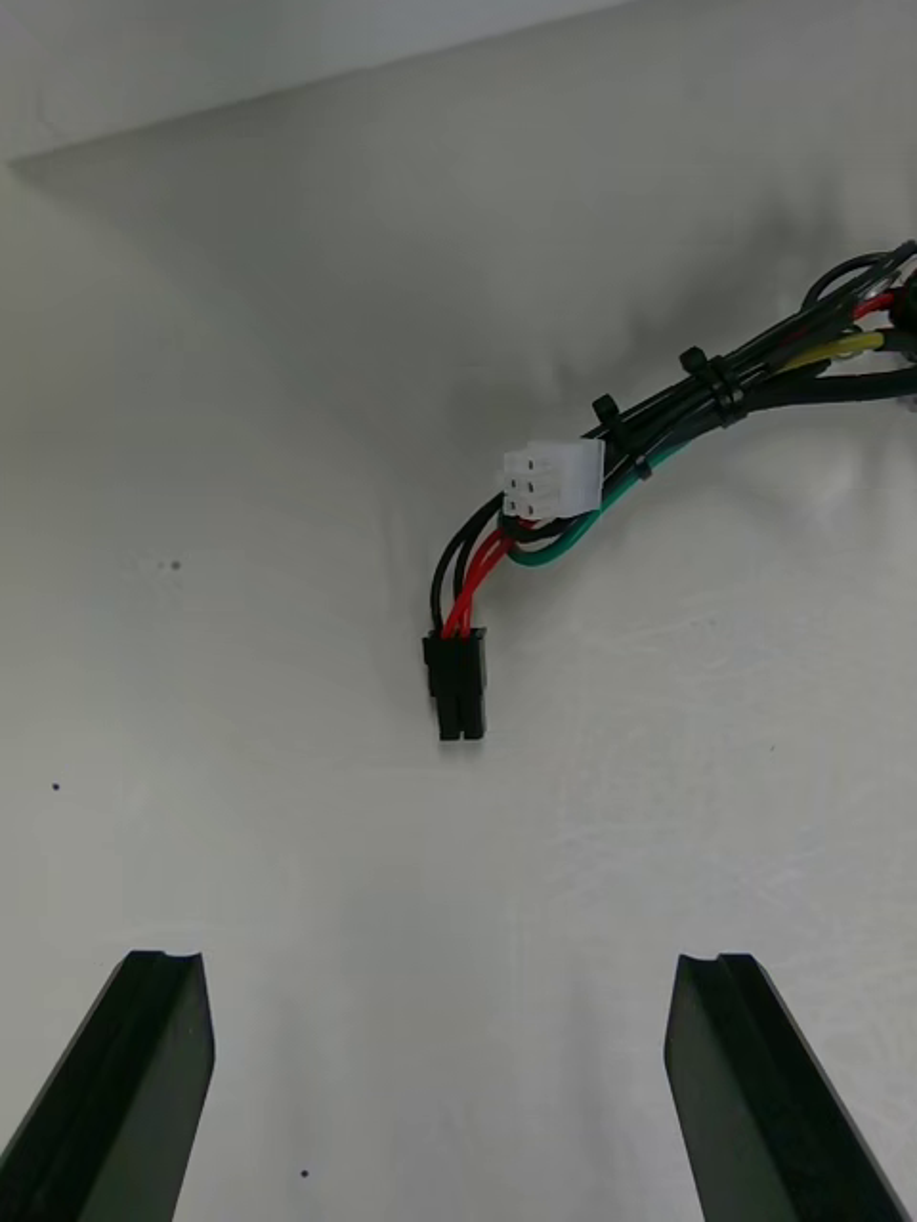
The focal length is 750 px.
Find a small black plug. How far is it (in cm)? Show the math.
Pixel: (457, 676)
Edge pixels: (454, 636), (454, 739)
Size in pixels = 739 - 636 = 103 px
True size ~ 2.5 cm
Distance = focal length * true size / size in pixels = 750 * 2.5 / 103 = 18.2 cm
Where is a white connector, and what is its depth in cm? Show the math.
Pixel: (535, 482)
Edge pixels: (554, 443), (554, 516)
Size in pixels = 516 - 443 = 73 px
True size ~ 1.4 cm
Distance = focal length * true size / size in pixels = 750 * 1.4 / 73 = 14.4 cm
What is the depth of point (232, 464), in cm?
18.8
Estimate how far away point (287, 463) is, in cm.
18.7
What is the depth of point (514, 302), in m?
0.18
